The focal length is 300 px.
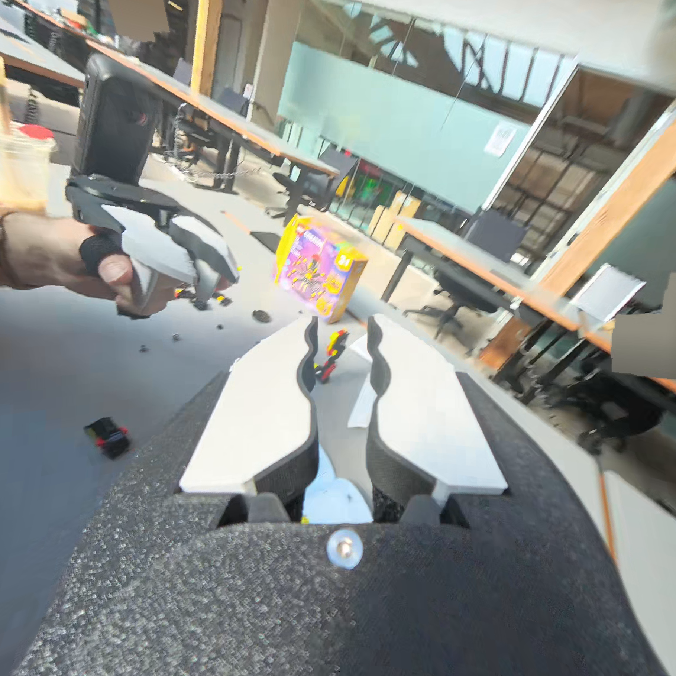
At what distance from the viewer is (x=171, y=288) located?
28.0 cm

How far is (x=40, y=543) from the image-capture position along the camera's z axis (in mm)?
206

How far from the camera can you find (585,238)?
1.998 meters

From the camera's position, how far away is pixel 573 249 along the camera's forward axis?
2.047m

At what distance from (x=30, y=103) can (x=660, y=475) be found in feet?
16.989

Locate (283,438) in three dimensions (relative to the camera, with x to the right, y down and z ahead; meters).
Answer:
(-0.013, 0.024, 0.072)

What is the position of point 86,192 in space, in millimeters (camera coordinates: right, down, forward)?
(-187, -108, 228)

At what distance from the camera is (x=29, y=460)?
23.9cm

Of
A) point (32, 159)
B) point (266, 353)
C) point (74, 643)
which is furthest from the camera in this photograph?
point (32, 159)

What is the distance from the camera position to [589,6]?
2640 mm

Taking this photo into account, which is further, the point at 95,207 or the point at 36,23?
the point at 36,23

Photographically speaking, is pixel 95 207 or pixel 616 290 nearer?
pixel 95 207

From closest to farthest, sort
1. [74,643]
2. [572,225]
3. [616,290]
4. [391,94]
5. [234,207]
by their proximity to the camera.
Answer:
[74,643] < [234,207] < [616,290] < [572,225] < [391,94]

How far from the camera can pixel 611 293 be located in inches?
77.46

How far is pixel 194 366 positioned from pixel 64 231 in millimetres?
184

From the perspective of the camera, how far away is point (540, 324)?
159.2 cm

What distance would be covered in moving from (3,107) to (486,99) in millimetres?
4264

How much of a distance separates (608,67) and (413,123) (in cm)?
187.6

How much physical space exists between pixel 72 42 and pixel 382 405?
7.192 metres

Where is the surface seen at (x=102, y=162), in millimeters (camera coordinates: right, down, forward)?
(-193, -143, 251)

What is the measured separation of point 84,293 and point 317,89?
556.9 centimetres

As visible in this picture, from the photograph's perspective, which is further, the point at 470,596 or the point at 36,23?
the point at 36,23

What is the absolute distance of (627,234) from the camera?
286.3 centimetres
